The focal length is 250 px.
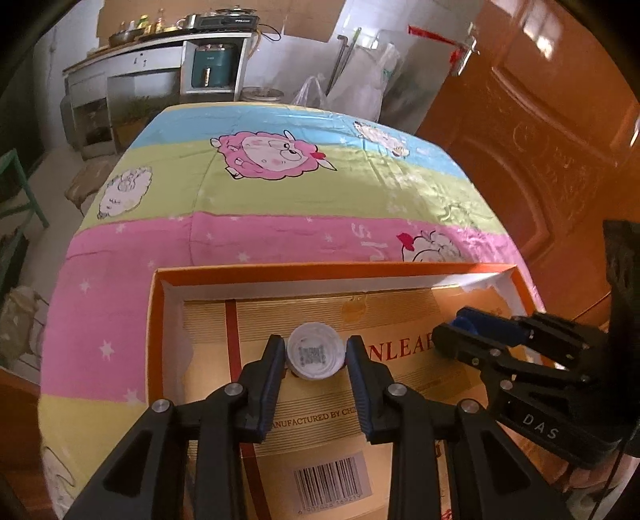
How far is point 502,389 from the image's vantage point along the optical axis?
0.079m

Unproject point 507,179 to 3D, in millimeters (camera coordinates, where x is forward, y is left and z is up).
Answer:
(471, -509, 269)

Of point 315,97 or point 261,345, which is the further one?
point 315,97

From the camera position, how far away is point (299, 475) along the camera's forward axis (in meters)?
0.088

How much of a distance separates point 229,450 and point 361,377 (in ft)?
0.178

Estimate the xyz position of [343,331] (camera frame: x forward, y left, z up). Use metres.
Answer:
(0.142, -0.015, -0.030)

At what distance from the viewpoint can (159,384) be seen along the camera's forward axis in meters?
0.083

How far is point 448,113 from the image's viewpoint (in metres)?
0.612

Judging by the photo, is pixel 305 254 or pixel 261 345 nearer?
pixel 261 345

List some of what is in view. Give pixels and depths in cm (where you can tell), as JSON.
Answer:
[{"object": "blue cap", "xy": [466, 320], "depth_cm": 15.2}, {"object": "white bottle cap", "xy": [316, 356], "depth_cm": 12.2}, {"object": "orange-rimmed box", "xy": [320, 270], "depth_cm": 13.0}, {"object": "wooden door", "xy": [540, 140]}, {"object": "striped cartoon-sheep blanket", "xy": [280, 200], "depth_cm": 19.3}]

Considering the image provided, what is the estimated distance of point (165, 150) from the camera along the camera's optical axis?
200 mm

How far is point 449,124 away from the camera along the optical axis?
0.625 meters

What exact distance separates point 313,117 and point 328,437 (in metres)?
0.382

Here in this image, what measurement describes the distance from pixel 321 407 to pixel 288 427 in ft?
0.065

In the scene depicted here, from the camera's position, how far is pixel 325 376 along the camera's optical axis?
118 mm

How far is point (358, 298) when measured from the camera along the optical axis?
0.514ft

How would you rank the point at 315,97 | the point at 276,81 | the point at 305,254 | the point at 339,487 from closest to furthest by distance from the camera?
the point at 339,487 < the point at 305,254 < the point at 315,97 < the point at 276,81

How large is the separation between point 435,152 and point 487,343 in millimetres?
416
